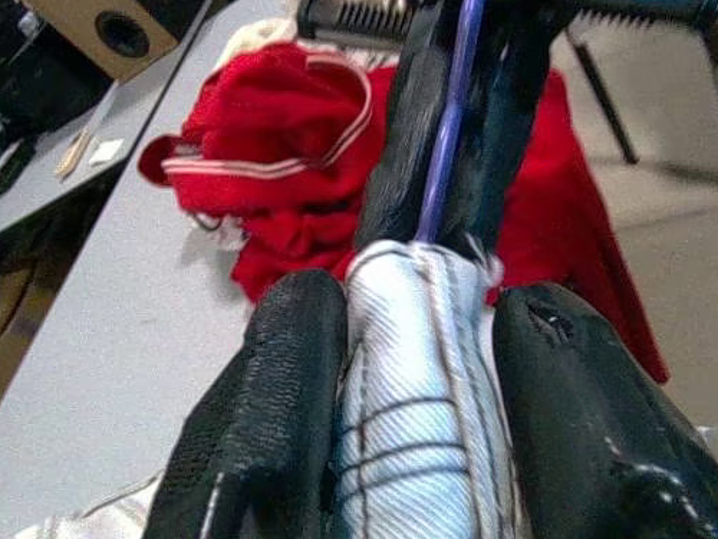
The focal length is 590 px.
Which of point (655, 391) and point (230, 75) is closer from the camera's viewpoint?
point (655, 391)

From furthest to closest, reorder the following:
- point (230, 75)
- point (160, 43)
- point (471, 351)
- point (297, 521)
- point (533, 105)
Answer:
point (160, 43) → point (230, 75) → point (533, 105) → point (471, 351) → point (297, 521)

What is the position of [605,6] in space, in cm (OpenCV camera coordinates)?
(6.5, -6.9, 15.0)

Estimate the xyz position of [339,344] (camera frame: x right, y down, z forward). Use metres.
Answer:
(-0.003, 0.010, 0.080)

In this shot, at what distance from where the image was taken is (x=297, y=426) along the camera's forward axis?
0.063 metres

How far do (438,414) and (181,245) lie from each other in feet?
2.092

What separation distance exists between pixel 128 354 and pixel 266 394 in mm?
599

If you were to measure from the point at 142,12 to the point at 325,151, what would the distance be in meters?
0.926

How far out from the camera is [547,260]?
0.362 metres

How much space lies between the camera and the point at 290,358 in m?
0.070

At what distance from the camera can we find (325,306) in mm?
82

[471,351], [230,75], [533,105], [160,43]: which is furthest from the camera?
[160,43]

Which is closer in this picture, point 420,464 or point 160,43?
point 420,464

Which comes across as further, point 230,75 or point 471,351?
point 230,75

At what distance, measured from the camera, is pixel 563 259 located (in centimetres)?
36.5

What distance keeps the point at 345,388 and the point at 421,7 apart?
98 millimetres

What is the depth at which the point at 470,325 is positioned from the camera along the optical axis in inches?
3.36

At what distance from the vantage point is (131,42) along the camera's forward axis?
48.13 inches

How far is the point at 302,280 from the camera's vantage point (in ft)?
0.284

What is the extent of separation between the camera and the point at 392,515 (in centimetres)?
6.9

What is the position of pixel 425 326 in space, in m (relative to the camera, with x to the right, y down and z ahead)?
(0.009, 0.008, 0.082)

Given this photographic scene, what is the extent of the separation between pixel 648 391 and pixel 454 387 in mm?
23

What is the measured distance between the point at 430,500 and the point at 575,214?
13.12 inches
